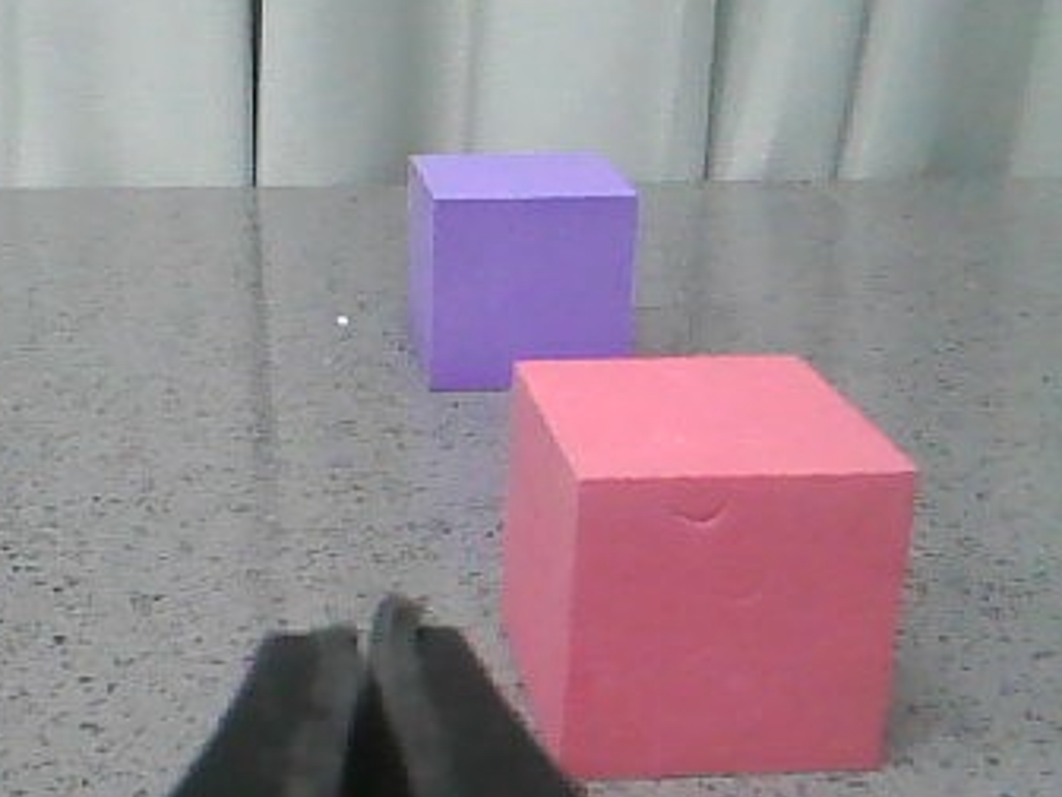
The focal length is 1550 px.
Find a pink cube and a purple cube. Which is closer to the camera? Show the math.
Pink cube: at (706, 507), depth ≈ 26.5 cm
Purple cube: at (523, 238), depth ≈ 45.3 cm
Compare the depths: 26.5 < 45.3
Closer: pink cube
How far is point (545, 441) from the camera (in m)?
0.29
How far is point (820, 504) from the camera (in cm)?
26.6
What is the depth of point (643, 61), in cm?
70.8
